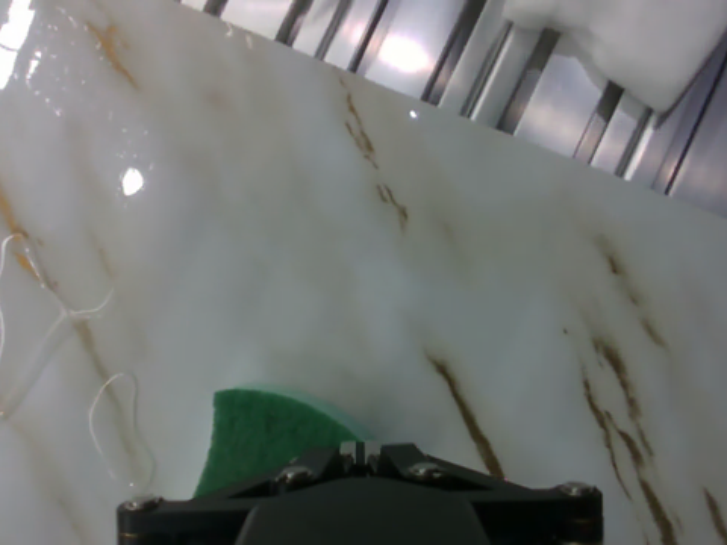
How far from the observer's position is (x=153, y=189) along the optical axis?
0.34m

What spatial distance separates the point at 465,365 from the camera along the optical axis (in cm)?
33.0

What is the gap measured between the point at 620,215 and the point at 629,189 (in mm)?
13

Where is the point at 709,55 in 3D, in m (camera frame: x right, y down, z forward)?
(0.155, -0.097, 0.305)

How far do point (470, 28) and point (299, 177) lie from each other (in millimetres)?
113

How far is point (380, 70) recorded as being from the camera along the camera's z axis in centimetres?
34.2

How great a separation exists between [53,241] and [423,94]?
0.20 meters

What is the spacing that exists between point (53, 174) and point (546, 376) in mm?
263

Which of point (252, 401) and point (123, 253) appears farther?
point (123, 253)

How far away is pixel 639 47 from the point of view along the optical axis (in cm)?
30.9

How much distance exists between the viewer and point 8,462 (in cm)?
34.2

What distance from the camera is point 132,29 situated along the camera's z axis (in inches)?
13.73

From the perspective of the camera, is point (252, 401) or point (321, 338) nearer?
point (252, 401)

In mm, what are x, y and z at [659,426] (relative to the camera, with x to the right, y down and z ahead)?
(139, 72, 323)

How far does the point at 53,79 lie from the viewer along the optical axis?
1.148ft

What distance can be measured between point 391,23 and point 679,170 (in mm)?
159

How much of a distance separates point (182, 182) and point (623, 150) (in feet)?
0.71

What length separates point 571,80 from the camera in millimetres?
335

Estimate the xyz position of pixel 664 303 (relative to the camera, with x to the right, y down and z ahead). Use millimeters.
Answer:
(143, 15, 325)

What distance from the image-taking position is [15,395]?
1.126ft
